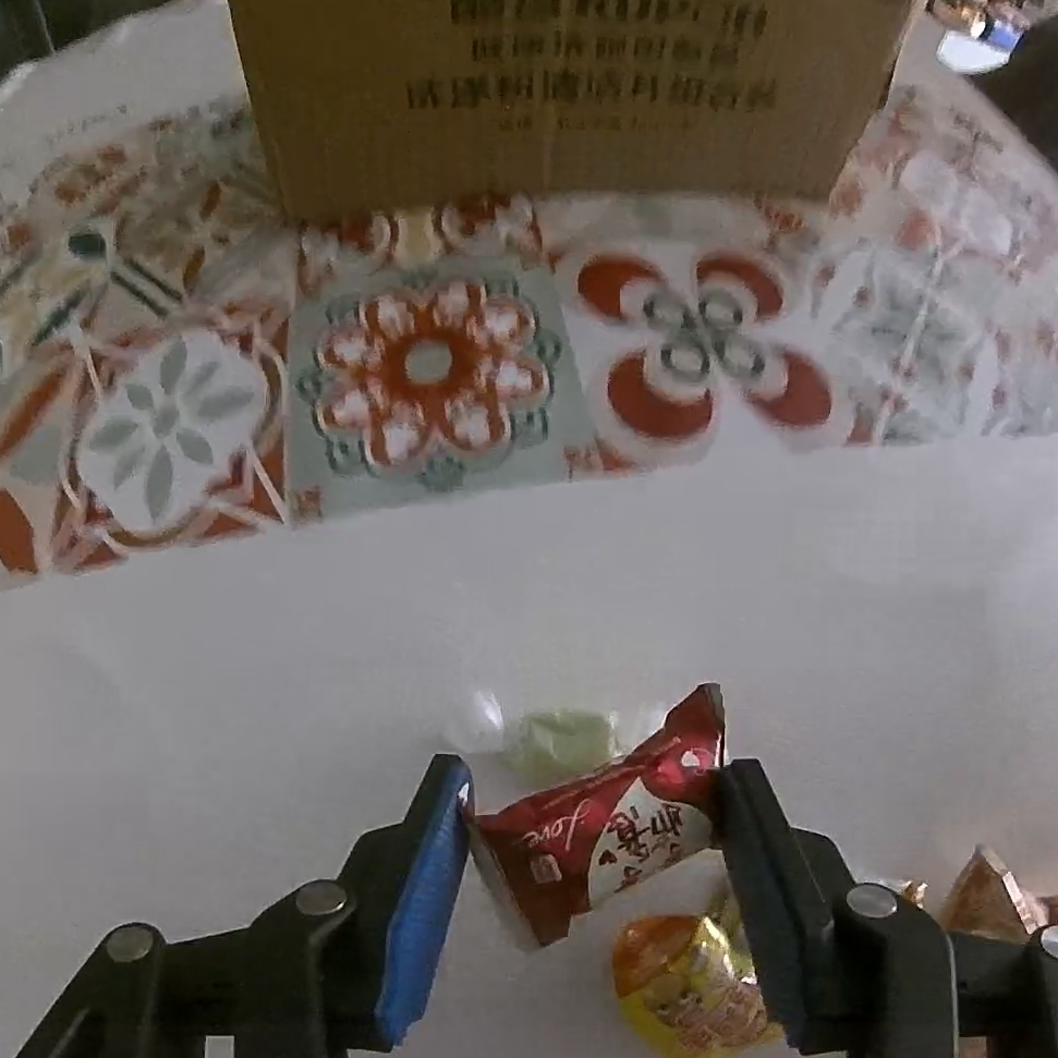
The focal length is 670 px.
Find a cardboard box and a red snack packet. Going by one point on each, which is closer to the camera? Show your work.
Cardboard box: at (659, 78), depth: about 17.3 cm
Red snack packet: at (581, 841), depth: about 10.6 cm
Compare the depths: 10.6 < 17.3
Closer: red snack packet
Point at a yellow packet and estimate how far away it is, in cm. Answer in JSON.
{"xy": [684, 983], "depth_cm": 13.0}
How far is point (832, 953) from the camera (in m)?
0.067
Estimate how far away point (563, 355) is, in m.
0.198
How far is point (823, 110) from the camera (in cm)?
19.1
